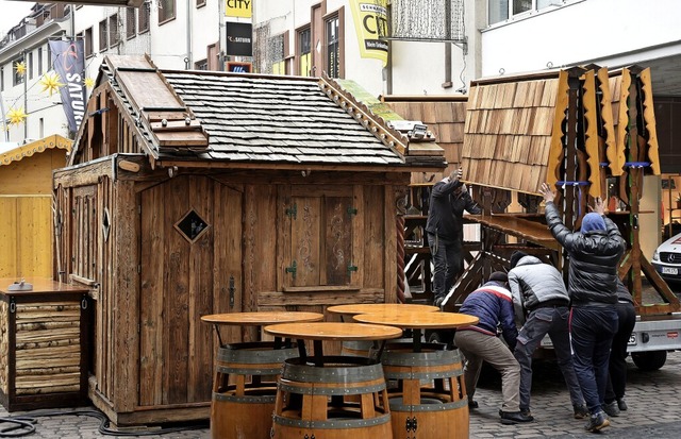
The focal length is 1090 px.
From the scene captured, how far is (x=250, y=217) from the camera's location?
33.0ft

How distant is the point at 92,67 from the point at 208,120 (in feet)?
130

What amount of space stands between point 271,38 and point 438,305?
68.6 ft

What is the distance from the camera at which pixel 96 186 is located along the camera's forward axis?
10.6 metres

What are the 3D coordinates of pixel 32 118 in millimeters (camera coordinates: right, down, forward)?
(-15988, -5246, 56625)

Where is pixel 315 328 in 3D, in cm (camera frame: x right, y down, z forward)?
(-18, 79, 786)

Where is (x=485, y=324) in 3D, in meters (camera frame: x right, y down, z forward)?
(1.33, 0.96, 9.98)

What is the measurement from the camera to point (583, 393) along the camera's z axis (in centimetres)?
975

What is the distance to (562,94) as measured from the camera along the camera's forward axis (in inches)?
457

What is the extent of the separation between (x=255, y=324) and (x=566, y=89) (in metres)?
4.94

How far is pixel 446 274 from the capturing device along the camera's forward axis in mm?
14641

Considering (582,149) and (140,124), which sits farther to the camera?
(582,149)

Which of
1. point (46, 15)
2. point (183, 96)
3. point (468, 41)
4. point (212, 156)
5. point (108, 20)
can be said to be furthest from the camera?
point (46, 15)

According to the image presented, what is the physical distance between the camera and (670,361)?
13.4 m

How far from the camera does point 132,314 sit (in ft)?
31.3

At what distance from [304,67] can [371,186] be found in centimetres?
2117

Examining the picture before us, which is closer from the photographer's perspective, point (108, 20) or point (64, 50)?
point (64, 50)

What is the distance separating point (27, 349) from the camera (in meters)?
10.5

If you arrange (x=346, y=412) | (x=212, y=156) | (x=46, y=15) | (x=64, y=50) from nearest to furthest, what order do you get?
(x=346, y=412)
(x=212, y=156)
(x=64, y=50)
(x=46, y=15)

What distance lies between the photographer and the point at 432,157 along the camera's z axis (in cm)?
1045

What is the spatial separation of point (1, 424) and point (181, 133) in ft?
10.4

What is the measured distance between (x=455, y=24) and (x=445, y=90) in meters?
1.44

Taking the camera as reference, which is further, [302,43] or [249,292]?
[302,43]
